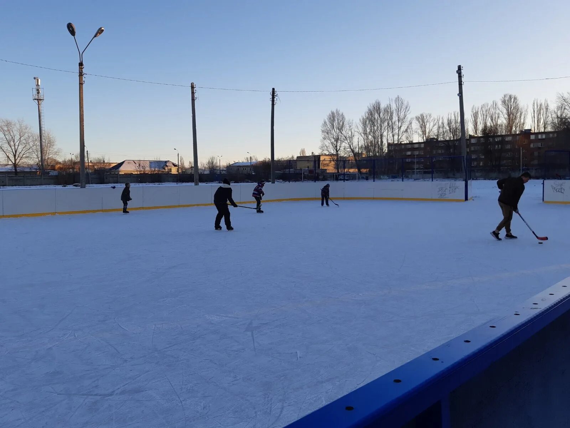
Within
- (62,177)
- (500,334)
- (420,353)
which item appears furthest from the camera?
(62,177)

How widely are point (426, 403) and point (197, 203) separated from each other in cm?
2087

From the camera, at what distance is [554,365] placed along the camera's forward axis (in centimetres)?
205

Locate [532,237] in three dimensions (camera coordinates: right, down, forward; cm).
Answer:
(541, 50, 997)

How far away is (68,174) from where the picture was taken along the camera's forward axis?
43.1 metres

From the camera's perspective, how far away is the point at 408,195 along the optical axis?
84.6ft

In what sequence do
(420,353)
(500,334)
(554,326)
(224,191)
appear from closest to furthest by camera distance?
(500,334) → (554,326) → (420,353) → (224,191)

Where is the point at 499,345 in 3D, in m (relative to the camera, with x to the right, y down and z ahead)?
(0.74, 0.45, 1.58)

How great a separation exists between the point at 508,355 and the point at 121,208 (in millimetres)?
18867

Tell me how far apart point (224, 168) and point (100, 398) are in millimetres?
63106

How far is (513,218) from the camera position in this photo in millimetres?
13742

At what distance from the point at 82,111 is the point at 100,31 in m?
3.22

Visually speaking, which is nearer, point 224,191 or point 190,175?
point 224,191

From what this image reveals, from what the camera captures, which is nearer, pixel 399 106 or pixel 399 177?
pixel 399 177

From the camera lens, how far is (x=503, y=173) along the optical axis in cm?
3978

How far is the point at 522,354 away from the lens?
1776 millimetres

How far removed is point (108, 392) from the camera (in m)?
3.00

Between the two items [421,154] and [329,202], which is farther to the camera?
[421,154]

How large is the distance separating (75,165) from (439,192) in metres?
69.6

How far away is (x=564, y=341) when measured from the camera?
6.94ft

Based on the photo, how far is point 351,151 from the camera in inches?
2327

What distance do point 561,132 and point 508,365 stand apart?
54.4m

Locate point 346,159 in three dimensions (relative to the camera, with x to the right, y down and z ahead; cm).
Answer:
(381, -337, 2842)
